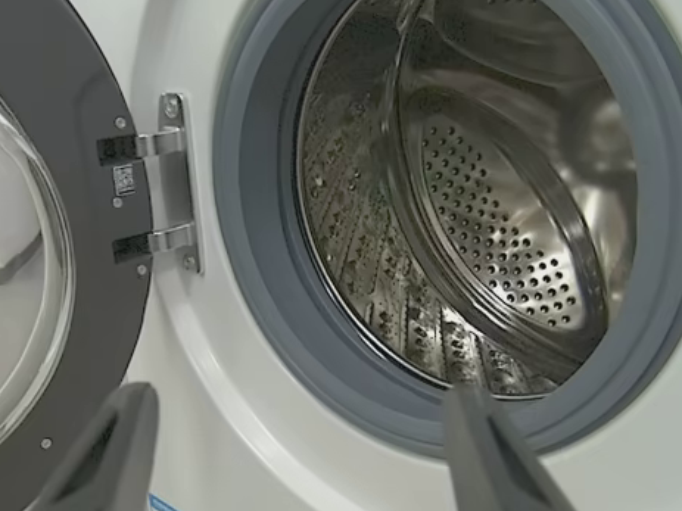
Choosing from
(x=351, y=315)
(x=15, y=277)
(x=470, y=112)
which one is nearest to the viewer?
(x=15, y=277)

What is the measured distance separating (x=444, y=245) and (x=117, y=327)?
0.395 metres

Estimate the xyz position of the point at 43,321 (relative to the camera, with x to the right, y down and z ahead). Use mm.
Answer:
(-209, 46, 487)

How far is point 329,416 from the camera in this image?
1.771ft

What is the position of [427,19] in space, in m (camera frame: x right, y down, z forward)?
(0.081, -0.228, 0.716)

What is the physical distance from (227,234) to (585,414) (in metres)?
0.277

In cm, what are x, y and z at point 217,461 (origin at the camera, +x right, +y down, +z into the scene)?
(-10.8, 17.7, 61.0)

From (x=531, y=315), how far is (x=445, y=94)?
25.4cm

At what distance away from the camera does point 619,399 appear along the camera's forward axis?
0.394 m

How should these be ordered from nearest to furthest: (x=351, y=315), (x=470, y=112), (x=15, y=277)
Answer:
(x=15, y=277), (x=351, y=315), (x=470, y=112)

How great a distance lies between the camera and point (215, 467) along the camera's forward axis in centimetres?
61.5

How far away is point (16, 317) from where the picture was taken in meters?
0.475

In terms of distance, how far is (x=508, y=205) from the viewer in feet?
2.577

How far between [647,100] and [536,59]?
1.232 ft

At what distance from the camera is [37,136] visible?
0.460 metres

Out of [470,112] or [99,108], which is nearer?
[99,108]

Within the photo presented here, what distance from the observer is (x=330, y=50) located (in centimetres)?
54.4

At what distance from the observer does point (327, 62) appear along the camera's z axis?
55.2cm

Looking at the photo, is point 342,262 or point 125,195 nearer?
point 125,195

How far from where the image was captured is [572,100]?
2.317ft

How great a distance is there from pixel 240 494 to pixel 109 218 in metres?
0.261

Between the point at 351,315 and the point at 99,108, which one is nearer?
the point at 99,108

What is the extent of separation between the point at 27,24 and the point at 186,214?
0.592 ft
